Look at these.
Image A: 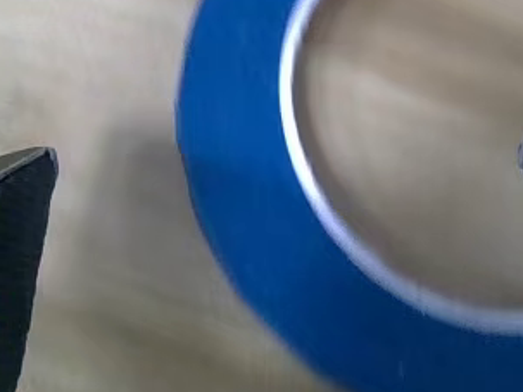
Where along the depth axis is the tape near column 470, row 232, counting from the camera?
4.9 in

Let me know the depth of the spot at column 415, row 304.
4.6 in

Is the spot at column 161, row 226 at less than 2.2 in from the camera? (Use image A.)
No

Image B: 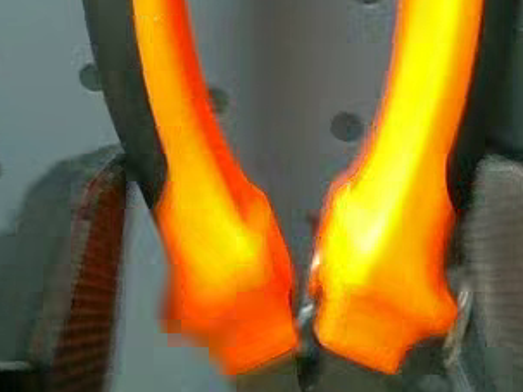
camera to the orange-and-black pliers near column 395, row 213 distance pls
3.3 in

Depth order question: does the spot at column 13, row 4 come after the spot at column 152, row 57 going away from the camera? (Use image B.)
Yes

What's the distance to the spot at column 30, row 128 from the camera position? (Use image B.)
5.3 in

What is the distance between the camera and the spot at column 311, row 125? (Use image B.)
4.8 in

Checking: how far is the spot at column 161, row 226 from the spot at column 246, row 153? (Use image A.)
0.8 in

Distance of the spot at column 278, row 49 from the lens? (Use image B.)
4.7 in

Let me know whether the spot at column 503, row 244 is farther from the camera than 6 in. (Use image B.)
No

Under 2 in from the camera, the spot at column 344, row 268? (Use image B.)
No

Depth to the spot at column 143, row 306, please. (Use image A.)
4.5 in

